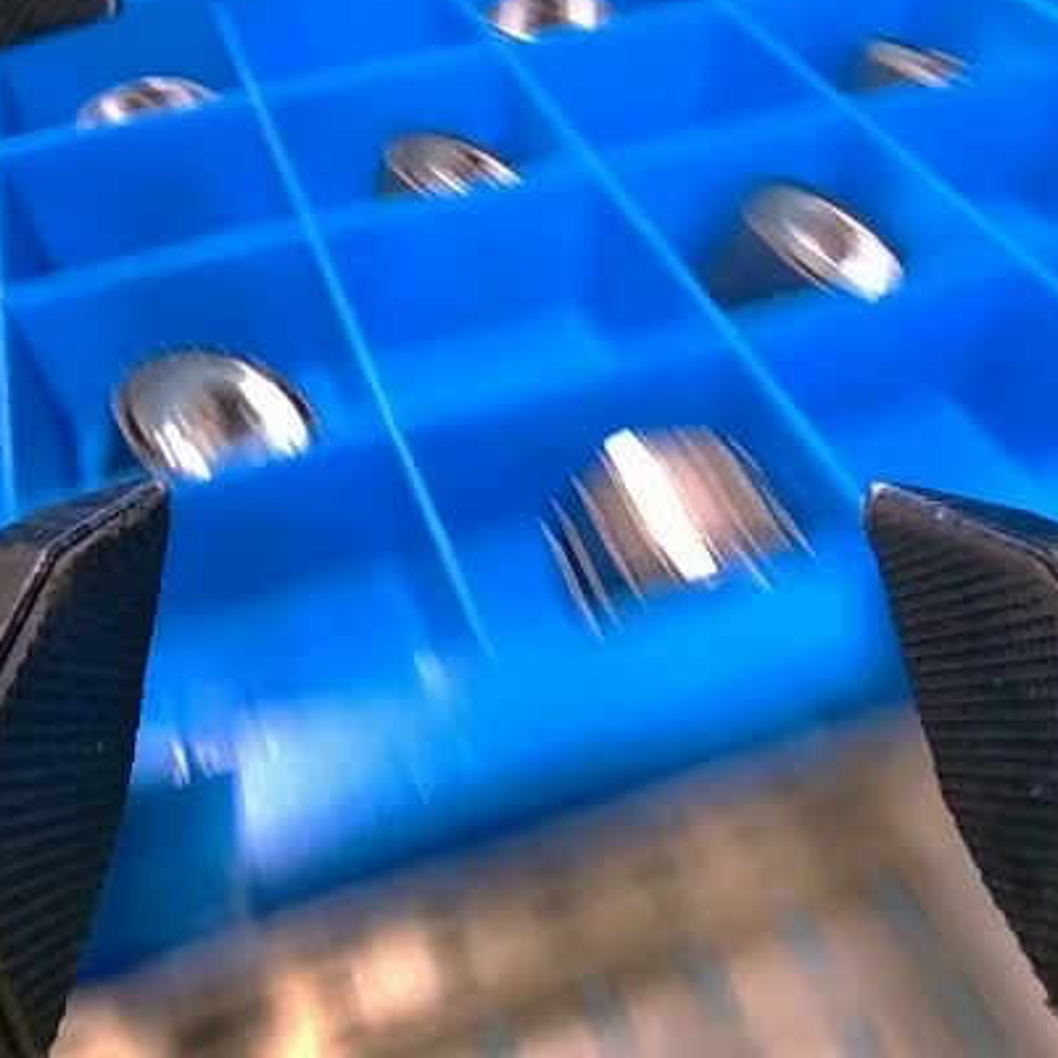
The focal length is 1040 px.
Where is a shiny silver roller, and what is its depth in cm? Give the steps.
Location: (199, 412)
Edge pixels: (121, 434), (295, 388)
Apparent size = √((295 − 121)² + (434 − 388)²) = 180 px
Real size ≈ 2.9 cm
Depth = focal length × real size / apparent size = 1040 × 2.9 / 180 = 16.8 cm
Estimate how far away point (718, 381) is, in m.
0.16
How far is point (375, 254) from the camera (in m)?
0.19
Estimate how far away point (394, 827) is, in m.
0.10
